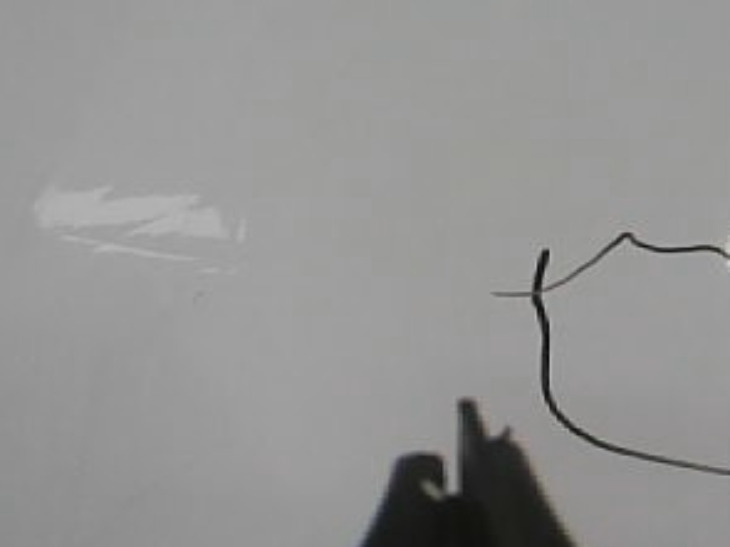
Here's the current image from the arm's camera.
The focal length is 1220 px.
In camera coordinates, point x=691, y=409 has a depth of 0.39m.
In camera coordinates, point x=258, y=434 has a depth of 0.44m.
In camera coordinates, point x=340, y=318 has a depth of 0.44m.
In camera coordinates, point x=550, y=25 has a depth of 0.42m.
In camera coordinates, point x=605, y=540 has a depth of 0.40m.
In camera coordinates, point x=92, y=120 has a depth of 0.48m.
